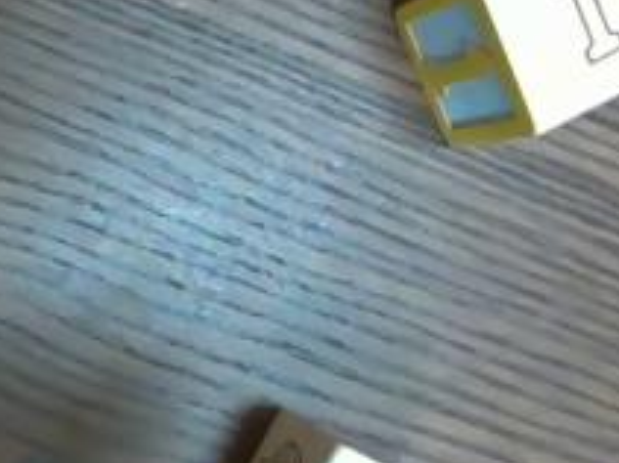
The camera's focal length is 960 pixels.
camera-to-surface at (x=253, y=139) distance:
19.0 cm
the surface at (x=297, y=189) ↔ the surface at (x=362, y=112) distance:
2.0 cm
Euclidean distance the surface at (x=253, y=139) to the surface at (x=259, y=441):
6.0 cm
